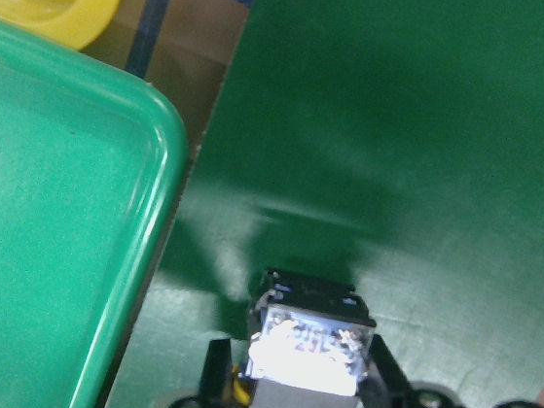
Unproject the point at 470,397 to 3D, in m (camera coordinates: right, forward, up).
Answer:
(0.074, 0.172, -0.073)

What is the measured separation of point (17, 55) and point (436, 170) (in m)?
0.164

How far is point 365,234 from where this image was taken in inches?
6.15

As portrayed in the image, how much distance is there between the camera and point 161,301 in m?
0.163

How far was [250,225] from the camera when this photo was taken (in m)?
0.155

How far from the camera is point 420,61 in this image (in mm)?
142

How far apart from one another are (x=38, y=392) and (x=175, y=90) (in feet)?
0.596

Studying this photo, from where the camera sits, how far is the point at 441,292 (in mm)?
161

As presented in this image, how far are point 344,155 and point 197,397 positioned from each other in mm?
85

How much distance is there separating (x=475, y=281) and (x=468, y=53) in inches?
3.02

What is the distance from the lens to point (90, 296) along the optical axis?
23.2cm

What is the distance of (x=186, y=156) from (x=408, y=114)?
0.298ft

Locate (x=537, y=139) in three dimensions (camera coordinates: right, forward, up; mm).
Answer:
(86, 148, 21)

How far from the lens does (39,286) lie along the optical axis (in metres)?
0.230

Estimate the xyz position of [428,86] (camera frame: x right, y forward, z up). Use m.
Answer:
(0.049, 0.144, 0.037)

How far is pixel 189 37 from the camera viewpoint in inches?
8.06

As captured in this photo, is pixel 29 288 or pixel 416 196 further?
pixel 29 288

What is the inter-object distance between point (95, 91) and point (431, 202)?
0.442 feet

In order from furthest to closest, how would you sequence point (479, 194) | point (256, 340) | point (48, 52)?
point (48, 52) > point (479, 194) > point (256, 340)

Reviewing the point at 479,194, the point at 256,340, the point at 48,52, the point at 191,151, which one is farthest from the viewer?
the point at 191,151

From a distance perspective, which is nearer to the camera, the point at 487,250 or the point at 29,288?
the point at 487,250

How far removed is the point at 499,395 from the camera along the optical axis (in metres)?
0.171
